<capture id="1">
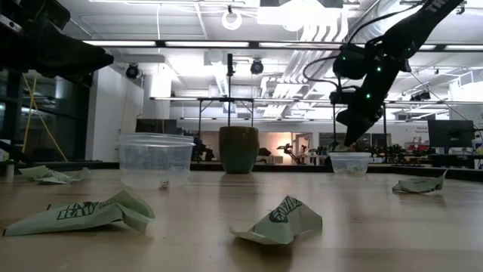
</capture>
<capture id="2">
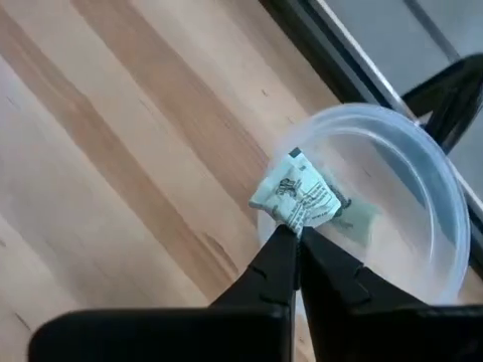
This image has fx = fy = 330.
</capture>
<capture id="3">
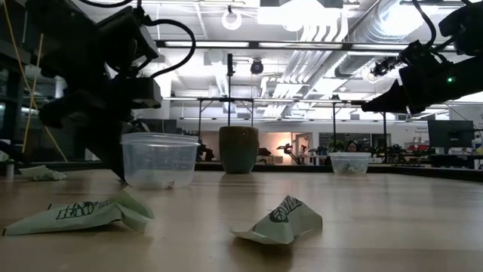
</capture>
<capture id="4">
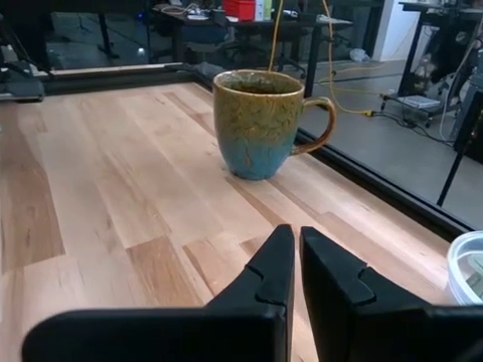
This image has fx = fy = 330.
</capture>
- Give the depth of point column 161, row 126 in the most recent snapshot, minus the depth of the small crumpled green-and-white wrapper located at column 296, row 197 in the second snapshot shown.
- 42.5 cm
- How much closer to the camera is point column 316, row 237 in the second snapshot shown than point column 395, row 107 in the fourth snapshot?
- 326.2 cm
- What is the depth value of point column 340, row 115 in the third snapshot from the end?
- About 14.5 cm
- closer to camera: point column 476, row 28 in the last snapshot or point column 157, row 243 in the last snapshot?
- Point column 157, row 243 in the last snapshot
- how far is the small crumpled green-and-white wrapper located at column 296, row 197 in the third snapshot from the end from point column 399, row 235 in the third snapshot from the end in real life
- About 12.3 cm
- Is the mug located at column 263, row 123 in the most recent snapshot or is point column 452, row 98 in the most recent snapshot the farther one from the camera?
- Point column 452, row 98 in the most recent snapshot
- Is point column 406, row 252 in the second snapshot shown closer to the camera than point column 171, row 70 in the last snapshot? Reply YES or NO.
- YES
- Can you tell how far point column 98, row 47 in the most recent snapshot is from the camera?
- About 361.0 cm
